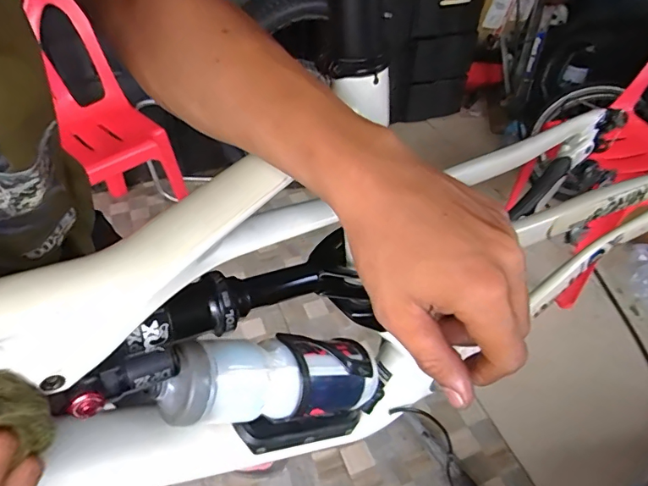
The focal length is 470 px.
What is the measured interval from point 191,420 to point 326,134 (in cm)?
26.1

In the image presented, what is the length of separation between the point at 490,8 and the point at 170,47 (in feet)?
7.020

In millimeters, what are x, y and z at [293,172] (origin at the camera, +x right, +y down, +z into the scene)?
(-17, -41, 272)

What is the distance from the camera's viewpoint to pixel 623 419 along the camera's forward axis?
127.0cm

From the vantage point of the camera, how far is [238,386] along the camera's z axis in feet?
1.322

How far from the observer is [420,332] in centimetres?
24.7

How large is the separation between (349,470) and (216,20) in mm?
1083

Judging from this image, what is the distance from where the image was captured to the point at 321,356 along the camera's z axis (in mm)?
462

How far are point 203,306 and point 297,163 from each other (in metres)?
0.137

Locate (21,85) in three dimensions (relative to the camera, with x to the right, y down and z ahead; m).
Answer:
(-0.157, -0.082, 0.246)

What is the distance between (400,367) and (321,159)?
37.4 centimetres

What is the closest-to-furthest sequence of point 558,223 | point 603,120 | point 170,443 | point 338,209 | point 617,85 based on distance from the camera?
point 338,209 < point 170,443 < point 558,223 < point 603,120 < point 617,85

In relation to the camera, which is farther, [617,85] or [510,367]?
[617,85]

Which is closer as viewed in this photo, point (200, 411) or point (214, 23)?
point (214, 23)

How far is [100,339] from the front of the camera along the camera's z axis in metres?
0.296

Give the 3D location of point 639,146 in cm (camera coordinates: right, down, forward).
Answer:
(92.1, -28.2, 137.9)

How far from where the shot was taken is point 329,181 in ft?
0.836

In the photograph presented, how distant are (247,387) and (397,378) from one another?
0.225m

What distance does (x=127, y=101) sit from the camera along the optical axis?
4.837 feet

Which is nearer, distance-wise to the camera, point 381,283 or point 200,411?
point 381,283

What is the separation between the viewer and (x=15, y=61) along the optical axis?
23.2 centimetres

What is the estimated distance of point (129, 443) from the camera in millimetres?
376

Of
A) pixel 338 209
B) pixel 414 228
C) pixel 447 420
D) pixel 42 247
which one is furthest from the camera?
pixel 447 420
